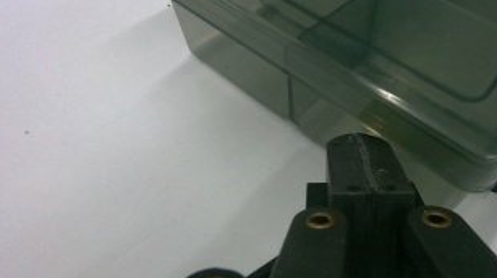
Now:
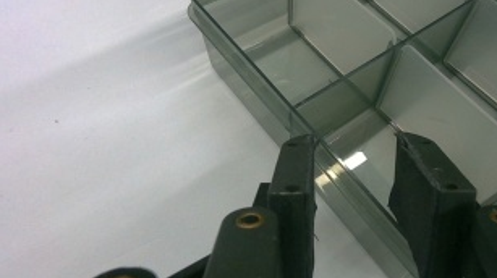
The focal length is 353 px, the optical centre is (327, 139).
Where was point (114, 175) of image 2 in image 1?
[101, 173]
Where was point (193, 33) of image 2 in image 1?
[167, 25]
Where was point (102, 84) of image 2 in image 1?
[73, 88]
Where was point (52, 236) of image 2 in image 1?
[39, 248]
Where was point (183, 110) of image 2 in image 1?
[167, 98]
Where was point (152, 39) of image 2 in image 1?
[121, 38]
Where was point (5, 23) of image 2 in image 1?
out of view
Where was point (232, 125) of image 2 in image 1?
[222, 104]
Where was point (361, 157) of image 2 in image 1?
hidden
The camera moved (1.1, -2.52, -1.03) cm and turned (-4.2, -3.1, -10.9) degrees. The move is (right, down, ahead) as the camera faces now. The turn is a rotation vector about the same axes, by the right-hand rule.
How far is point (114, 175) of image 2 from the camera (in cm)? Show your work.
Match in image 1: (101, 173)
Lens distortion: small
Corrected for the turn = (101, 173) rotated by (4.2, 3.1, 10.9) degrees = (127, 106)
Parallax in y = 106 − 175 = -69 px
Pixels from centre = 106 − 139 = -33 px
Depth = (focal length × move down − pixels from centre × move ahead) / parallax = (353 × (-2.52) − (-33) × (-1.03)) / (-69) = (-889.56 − 33.99) / (-69) = -923.55 / (-69) = 13.4 cm
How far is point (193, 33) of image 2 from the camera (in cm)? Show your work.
Match in image 1: (167, 25)
Lens distortion: small
Corrected for the turn = (167, 25) rotated by (4.2, 3.1, 10.9) degrees = (212, -28)
Parallax in y = -28 − 33 = -61 px
Pixels from centre = -28 − 139 = -167 px
Depth = (focal length × move down − pixels from centre × move ahead) / parallax = (353 × (-2.52) − (-167) × (-1.03)) / (-61) = (-889.56 − 172.01) / (-61) = -1061.57 / (-61) = 17.4 cm
